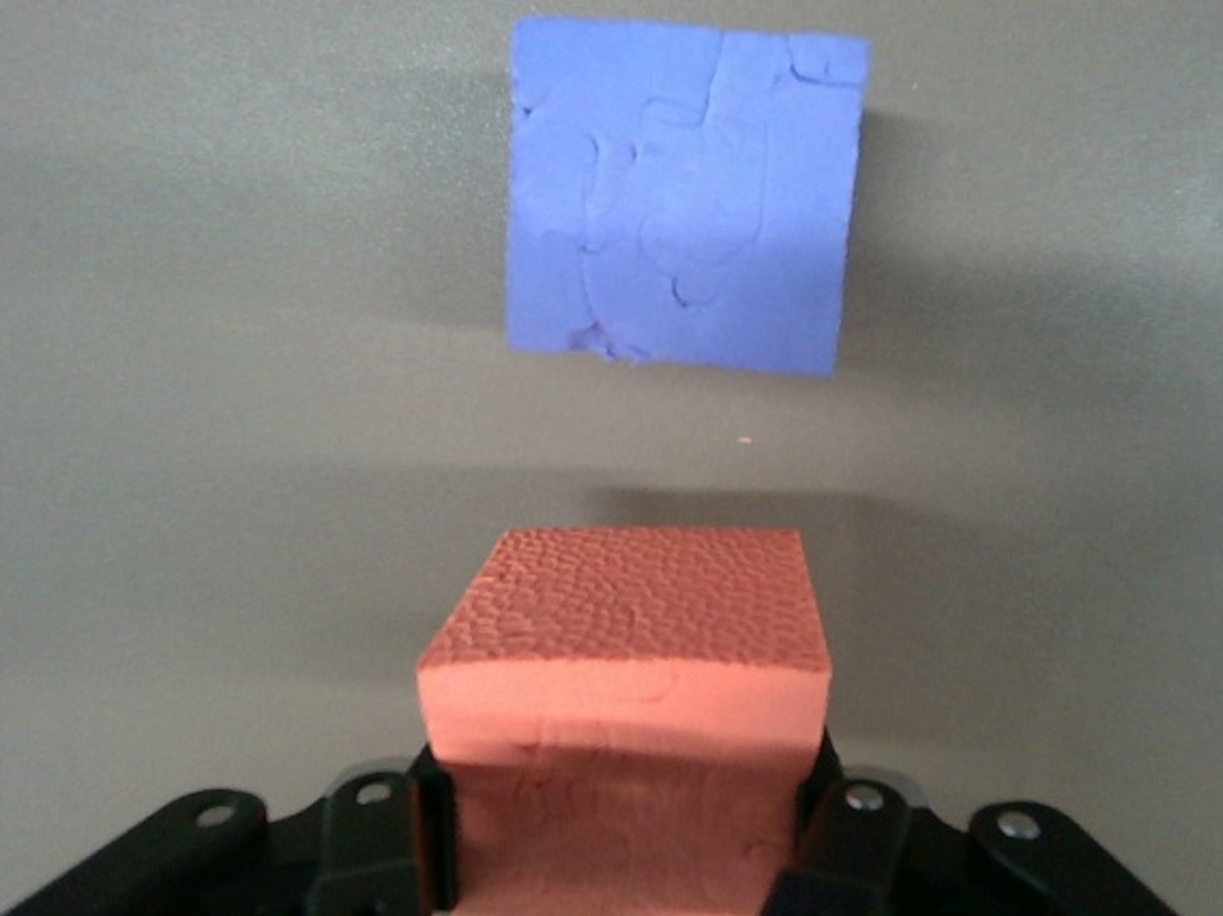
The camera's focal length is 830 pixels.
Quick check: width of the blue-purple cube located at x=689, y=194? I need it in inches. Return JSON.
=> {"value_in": 2.4}
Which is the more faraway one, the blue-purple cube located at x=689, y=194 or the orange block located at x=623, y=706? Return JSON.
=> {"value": "blue-purple cube"}
